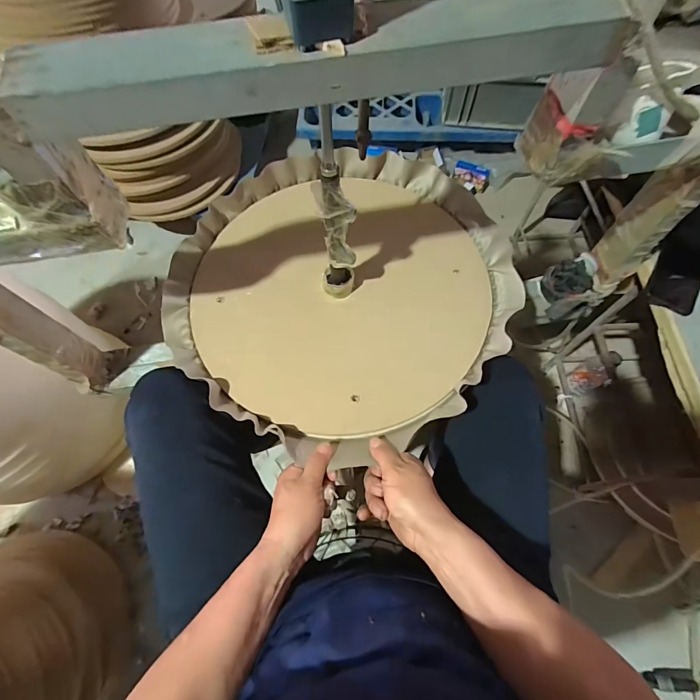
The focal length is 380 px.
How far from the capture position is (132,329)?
4.172 ft

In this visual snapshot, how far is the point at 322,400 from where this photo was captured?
0.538 m

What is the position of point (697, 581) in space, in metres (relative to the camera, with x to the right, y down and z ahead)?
(0.800, 0.532, 0.878)

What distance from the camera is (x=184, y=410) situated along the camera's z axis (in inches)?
19.42

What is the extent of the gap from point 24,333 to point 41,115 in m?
0.384

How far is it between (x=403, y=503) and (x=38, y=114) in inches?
18.59

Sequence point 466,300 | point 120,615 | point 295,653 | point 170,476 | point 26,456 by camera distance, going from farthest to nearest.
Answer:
1. point 120,615
2. point 26,456
3. point 466,300
4. point 170,476
5. point 295,653

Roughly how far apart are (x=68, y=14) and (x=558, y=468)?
1.594 meters

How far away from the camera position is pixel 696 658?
0.833 meters

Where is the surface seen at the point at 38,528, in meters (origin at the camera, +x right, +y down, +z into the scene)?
(-0.838, 0.481, 1.027)

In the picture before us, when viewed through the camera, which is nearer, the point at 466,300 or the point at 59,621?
the point at 466,300

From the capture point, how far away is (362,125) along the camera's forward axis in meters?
0.425

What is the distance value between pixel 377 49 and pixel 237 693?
0.549m

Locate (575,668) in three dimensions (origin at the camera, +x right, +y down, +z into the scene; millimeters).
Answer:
(175, 248, 297)

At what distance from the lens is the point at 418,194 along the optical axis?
2.278 feet

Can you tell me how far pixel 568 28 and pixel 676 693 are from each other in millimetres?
1218

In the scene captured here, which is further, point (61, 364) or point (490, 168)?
point (490, 168)

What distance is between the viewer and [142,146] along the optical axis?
1.074 meters

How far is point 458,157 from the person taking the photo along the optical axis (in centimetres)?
150.4

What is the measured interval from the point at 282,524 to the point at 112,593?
79.9 cm

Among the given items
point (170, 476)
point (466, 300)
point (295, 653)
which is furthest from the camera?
point (466, 300)

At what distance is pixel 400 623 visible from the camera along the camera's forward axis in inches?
13.20

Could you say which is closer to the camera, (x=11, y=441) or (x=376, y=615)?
(x=376, y=615)
